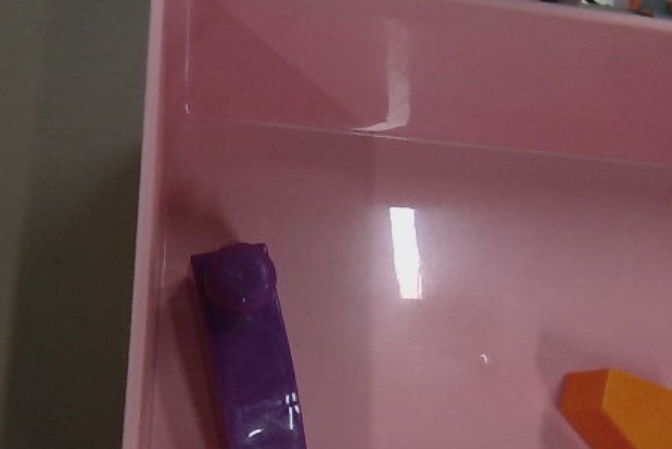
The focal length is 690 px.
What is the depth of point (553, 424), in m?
0.323
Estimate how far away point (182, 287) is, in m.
0.308
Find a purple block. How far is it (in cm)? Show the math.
Location: (234, 276)
Endpoints: (210, 373), (290, 358)
Span in the image = sqrt((290 - 210)^2 + (373 - 358)^2) = 81 px
Physical span: about 3.2 cm
Depth = focal length * physical span / span in the image = 690 * 3.2 / 81 = 27.3 cm
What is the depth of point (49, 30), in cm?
32.4
